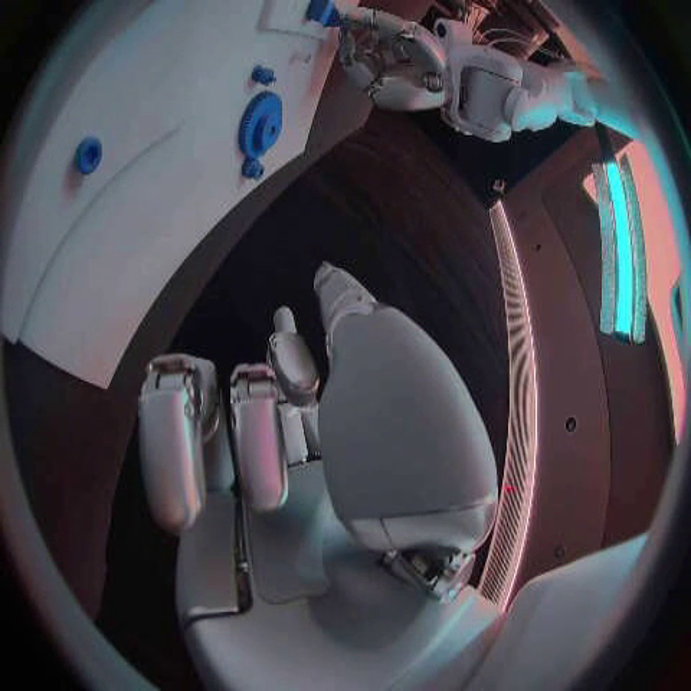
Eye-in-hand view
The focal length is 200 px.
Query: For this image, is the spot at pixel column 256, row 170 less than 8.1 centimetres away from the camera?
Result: no
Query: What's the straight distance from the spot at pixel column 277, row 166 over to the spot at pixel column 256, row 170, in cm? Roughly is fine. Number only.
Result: 9
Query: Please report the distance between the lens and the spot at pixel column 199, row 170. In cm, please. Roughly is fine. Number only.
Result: 11
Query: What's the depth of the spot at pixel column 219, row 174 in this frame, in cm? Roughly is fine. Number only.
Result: 14
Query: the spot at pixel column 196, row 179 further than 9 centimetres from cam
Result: yes
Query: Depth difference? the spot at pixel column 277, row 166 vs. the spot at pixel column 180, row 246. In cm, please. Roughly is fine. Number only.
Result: 9
